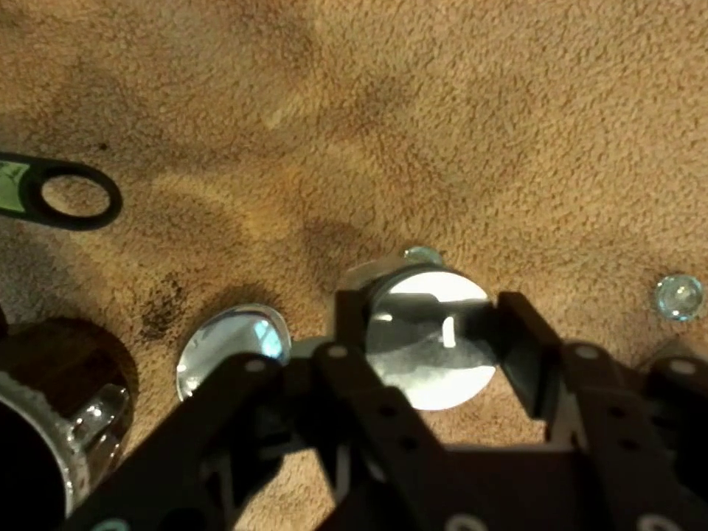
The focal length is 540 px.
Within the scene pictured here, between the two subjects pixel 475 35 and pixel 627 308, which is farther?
pixel 627 308

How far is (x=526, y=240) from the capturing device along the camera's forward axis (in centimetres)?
23.8

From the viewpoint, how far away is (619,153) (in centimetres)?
23.5

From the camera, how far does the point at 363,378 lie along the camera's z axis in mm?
112

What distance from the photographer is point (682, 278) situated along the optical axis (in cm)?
24.5

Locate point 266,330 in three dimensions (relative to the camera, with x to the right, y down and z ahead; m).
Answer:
(-0.033, 0.025, 0.204)

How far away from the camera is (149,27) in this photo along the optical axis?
20.7 cm

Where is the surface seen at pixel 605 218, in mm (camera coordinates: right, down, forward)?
(109, -20, 241)

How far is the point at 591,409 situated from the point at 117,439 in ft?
0.539

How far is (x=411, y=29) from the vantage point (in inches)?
8.57

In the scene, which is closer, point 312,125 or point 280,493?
point 312,125

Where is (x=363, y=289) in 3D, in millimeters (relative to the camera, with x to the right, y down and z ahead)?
(3, 8, 184)

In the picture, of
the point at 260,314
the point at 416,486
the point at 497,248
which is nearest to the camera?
the point at 416,486

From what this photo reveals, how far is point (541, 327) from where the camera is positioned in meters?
0.142

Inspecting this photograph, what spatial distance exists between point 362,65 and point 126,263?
0.127 metres

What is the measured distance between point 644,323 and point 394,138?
0.140 m

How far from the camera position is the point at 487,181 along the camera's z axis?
232 mm

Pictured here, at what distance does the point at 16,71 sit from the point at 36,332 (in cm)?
10.2

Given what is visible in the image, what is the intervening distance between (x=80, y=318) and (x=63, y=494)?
8.8 cm

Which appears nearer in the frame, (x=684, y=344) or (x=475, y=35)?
(x=475, y=35)

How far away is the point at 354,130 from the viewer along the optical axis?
0.220 meters

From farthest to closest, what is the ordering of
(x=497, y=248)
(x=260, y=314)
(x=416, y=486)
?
(x=497, y=248)
(x=260, y=314)
(x=416, y=486)

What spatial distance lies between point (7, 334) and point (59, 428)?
0.179 feet
